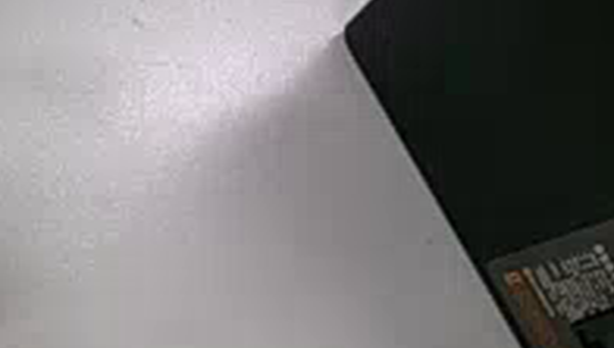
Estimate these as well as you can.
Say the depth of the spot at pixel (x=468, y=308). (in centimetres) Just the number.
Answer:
28.3
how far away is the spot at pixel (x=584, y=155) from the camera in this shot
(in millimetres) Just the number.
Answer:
228
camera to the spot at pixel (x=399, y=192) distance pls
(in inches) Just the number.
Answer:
11.2
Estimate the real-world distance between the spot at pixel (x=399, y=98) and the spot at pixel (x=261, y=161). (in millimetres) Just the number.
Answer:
68
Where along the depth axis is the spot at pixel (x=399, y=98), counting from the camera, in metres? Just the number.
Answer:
0.283
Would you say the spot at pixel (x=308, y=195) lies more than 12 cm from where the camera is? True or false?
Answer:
true
